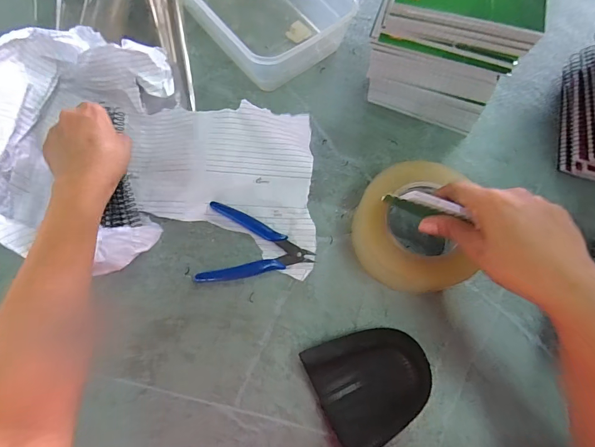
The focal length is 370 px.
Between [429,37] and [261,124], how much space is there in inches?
7.46

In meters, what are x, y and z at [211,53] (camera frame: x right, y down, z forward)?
(-0.115, -0.228, 0.489)

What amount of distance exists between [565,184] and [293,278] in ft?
1.116

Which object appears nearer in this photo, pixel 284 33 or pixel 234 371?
pixel 234 371

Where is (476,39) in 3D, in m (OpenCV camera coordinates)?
(0.164, -0.170, 0.336)

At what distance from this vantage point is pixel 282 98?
47.0 cm

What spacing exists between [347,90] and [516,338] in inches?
13.45

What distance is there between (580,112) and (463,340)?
0.308 meters

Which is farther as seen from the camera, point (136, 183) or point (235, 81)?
point (235, 81)

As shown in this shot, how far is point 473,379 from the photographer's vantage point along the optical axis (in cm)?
36.6

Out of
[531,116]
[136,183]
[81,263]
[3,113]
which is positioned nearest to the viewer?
[81,263]

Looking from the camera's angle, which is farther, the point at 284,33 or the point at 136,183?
the point at 284,33

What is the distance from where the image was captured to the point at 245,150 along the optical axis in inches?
16.30

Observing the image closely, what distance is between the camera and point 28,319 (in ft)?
0.880

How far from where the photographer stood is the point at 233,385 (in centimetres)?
35.6

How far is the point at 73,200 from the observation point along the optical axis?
30.7cm

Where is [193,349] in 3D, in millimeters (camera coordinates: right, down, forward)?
(-101, 122, 363)

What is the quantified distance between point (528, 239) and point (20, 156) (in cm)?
45.6

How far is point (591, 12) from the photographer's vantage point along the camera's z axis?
1.756ft

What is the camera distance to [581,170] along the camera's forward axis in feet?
1.396

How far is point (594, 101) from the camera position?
418 mm

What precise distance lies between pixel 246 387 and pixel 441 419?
0.186 m

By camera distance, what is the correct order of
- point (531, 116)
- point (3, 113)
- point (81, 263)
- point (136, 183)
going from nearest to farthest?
point (81, 263) → point (3, 113) → point (136, 183) → point (531, 116)
